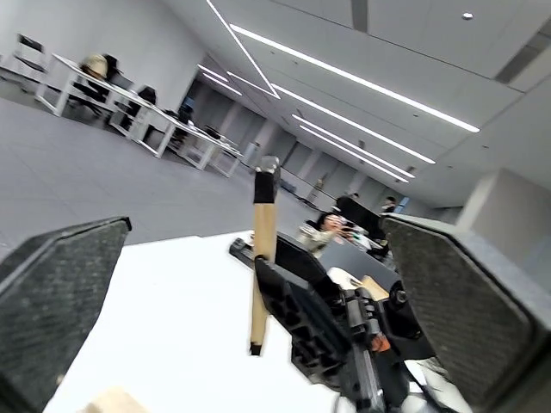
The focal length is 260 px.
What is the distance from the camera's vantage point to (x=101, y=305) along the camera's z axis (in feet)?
0.266

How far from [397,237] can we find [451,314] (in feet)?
0.095

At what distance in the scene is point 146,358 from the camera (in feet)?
1.275

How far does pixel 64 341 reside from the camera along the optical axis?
0.064 meters

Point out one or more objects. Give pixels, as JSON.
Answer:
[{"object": "recessed spotlight", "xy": [466, 16]}]

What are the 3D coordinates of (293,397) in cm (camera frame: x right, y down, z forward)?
(4.3, 33.1, 47.1)

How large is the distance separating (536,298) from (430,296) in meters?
0.024

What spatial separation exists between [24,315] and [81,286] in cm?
1.9

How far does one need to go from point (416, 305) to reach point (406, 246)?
1.7 cm

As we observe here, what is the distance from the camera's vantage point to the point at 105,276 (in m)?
0.082

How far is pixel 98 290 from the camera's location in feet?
0.261

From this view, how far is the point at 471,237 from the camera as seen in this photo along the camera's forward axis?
0.211 ft

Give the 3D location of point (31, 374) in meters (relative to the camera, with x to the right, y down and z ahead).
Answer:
(-0.049, 0.033, 0.053)

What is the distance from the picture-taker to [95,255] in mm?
77

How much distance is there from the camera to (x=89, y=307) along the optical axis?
0.246 feet
